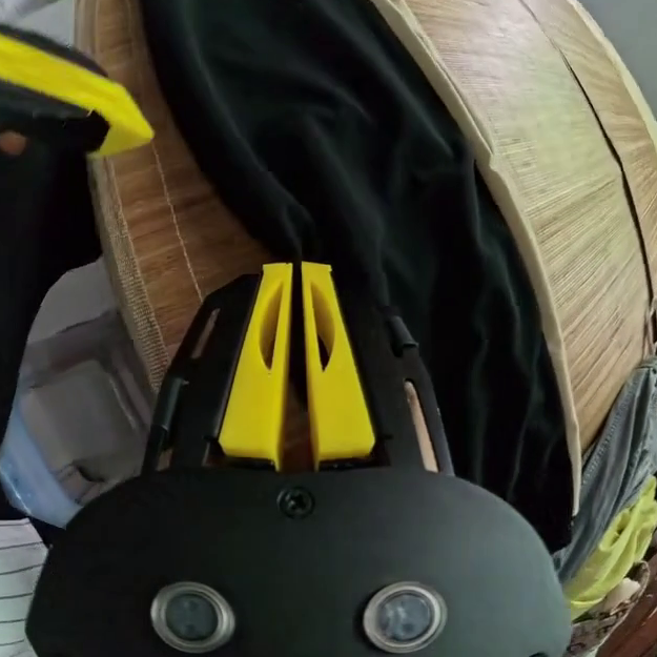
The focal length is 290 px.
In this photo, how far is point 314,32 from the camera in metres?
0.163

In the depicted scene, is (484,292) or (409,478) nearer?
(409,478)

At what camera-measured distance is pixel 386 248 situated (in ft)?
0.648

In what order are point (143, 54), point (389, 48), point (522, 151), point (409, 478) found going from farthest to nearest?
point (522, 151) > point (389, 48) > point (143, 54) > point (409, 478)

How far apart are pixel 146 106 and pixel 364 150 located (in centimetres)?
17.5

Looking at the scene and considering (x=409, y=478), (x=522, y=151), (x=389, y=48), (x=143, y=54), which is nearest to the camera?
(x=409, y=478)

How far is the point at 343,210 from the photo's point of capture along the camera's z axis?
17.7cm

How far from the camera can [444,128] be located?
20.7cm

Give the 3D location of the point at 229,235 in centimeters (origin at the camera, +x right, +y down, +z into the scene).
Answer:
(-6.7, -6.1, 18.2)

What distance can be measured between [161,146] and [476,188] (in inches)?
10.22

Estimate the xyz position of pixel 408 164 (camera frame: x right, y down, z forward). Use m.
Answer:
(0.065, -0.124, 0.199)

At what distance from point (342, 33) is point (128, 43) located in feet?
0.634

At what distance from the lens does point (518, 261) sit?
22.9 cm

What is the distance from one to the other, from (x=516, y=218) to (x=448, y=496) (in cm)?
25.9

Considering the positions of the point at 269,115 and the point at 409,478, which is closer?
the point at 409,478

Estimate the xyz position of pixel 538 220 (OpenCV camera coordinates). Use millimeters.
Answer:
(243, -111, 270)

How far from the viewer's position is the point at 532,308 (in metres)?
0.235

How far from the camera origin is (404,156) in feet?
0.645

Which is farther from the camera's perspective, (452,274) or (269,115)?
(452,274)

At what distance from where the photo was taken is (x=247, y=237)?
18.6cm

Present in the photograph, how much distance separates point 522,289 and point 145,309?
0.304 meters

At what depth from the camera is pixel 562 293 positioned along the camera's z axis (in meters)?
0.289

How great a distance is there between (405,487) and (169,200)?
205 mm
